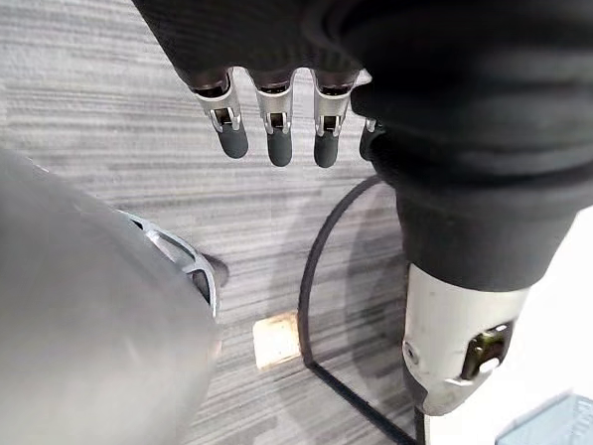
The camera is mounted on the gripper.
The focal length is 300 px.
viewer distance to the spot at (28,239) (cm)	14.3
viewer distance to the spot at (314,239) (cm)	66.4
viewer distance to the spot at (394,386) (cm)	76.9
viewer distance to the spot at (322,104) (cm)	15.1
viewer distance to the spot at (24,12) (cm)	46.4
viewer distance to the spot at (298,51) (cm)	8.6
